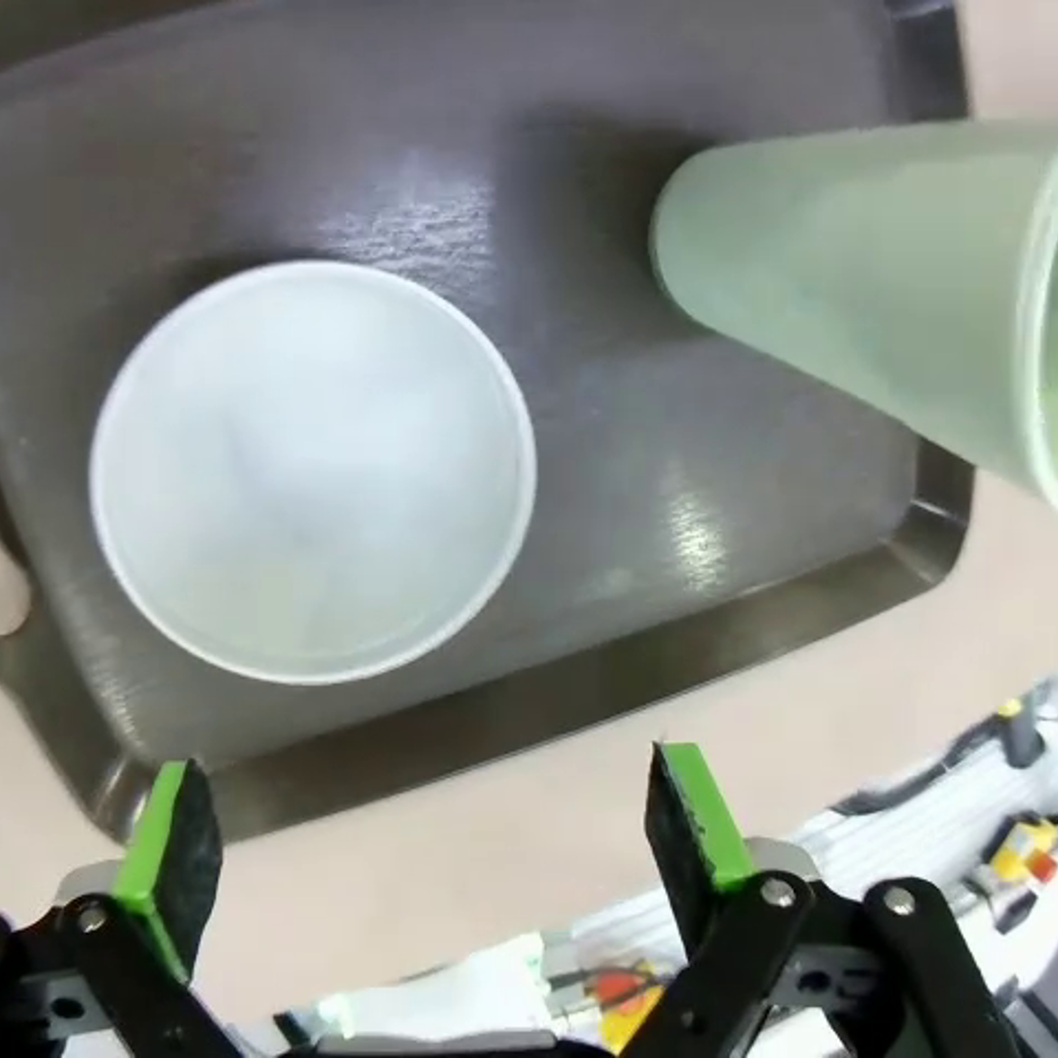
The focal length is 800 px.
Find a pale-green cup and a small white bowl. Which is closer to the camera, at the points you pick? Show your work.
Pale-green cup: pixel (992, 281), depth ~ 11.6 cm
Small white bowl: pixel (311, 472), depth ~ 24.4 cm
Compare the depths: 11.6 < 24.4
Closer: pale-green cup
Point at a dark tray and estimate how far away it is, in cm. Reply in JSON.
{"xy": [51, 166], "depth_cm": 19.1}
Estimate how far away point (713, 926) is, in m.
0.096
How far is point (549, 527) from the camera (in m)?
0.287
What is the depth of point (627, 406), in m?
0.277
